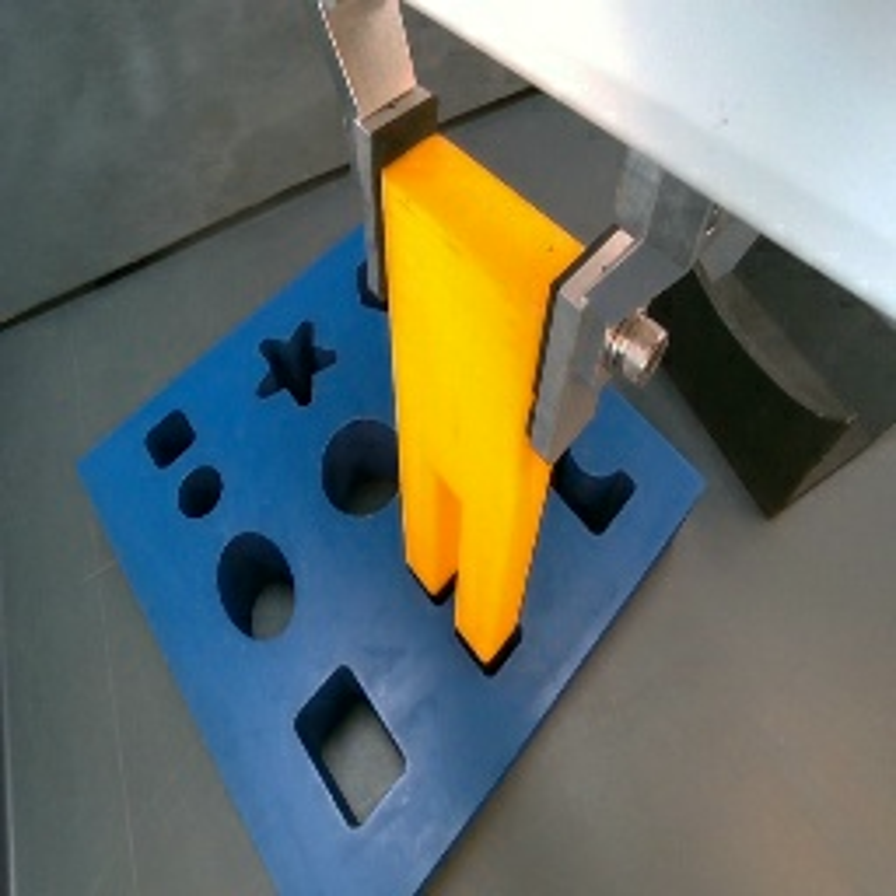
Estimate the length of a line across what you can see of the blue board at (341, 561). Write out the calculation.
Actual size ≈ 23.6 cm
Edges: (142, 412), (545, 715)
Apparent size = sqrt((545 - 142)^2 + (715 - 412)^2) = 504 px
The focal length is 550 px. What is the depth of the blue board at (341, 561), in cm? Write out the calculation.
Distance = focal length * actual size / apparent size = 550 * 23.6 / 504 = 25.8 cm
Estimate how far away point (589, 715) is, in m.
0.272
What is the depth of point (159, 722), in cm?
27.9
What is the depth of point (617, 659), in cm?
28.3
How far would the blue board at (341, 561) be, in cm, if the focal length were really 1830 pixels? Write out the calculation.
Distance = focal length * actual size / apparent size = 1830 * 23.6 / 504 = 85.7 cm
